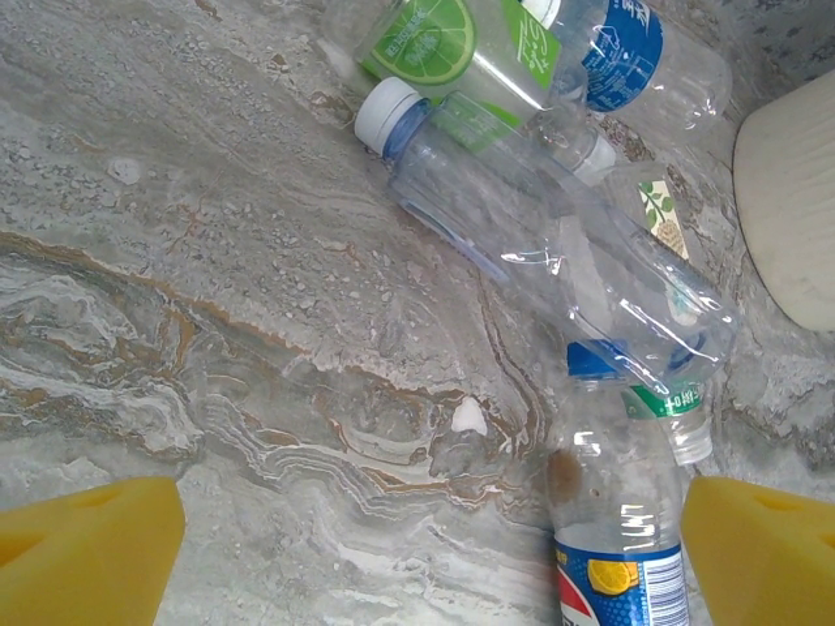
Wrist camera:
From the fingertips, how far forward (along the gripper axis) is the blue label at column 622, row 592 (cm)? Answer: The fingertips would come level with the blue label at column 622, row 592 after a forward move of 7.6 cm.
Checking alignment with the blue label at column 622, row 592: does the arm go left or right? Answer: The side of the gripper that the blue label at column 622, row 592 is on is the right.
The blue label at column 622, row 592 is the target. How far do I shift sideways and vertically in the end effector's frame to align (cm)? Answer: In the end effector's frame, pointing the fingers straight at the blue label at column 622, row 592 calls for a shift of 8.3 cm right and 12.9 cm down.
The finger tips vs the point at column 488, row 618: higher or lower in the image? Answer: The finger tips are higher in the image.
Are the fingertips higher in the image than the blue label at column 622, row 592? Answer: Yes.
